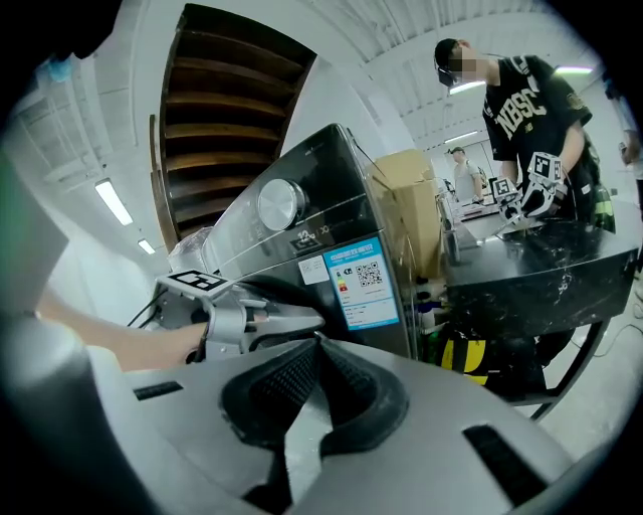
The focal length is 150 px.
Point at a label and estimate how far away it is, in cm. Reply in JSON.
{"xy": [357, 277], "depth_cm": 17.1}
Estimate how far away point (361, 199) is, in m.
0.147
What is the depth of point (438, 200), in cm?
53.2
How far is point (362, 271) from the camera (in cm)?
16.7
